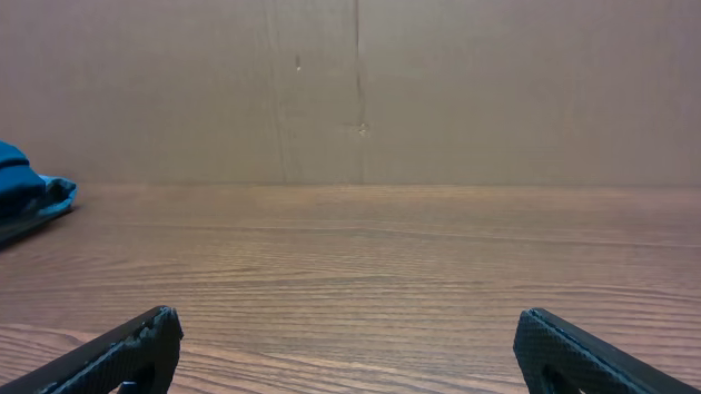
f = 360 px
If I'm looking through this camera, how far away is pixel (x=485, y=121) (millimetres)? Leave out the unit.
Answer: 574
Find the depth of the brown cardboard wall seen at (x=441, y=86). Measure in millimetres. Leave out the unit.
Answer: 565
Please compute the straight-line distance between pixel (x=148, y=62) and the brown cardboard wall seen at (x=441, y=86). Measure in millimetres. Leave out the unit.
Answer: 508
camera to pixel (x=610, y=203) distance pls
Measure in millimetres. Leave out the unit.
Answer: 525
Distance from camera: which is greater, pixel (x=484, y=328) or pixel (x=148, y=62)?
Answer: pixel (x=148, y=62)
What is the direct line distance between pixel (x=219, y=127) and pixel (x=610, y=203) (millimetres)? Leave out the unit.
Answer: 647
